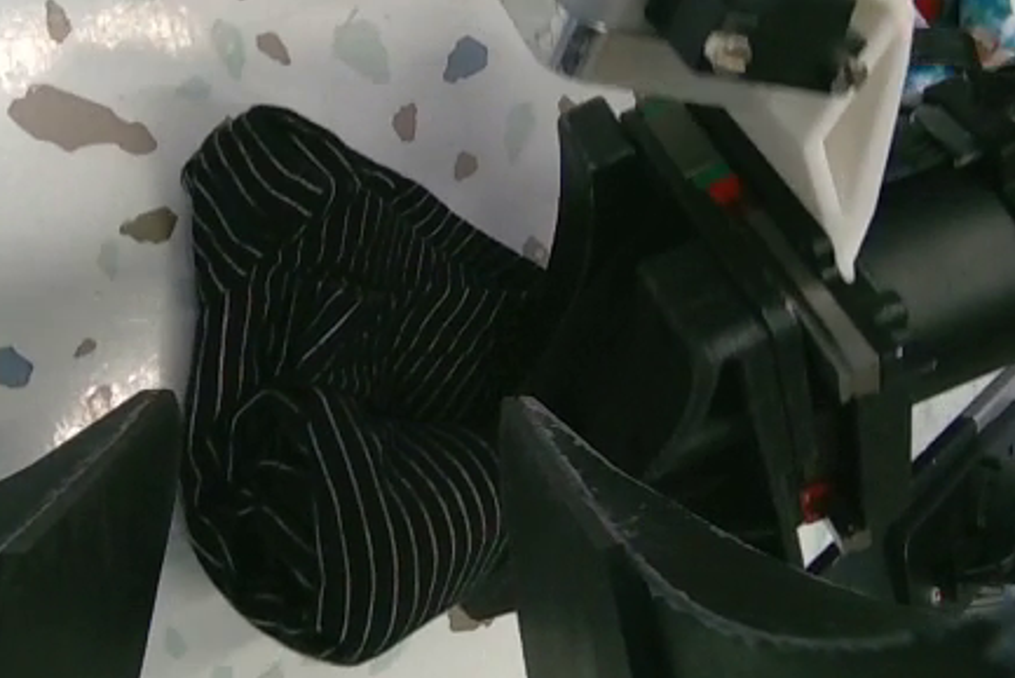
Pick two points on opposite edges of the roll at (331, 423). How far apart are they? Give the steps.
True span: about 11.1 cm
Endpoints: (294, 650), (375, 162)
Span in pixels = sqrt((375 - 294)^2 + (650 - 162)^2) = 495 px
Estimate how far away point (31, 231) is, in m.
0.184
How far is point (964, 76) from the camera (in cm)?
17.9
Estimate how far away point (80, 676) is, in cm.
9.7
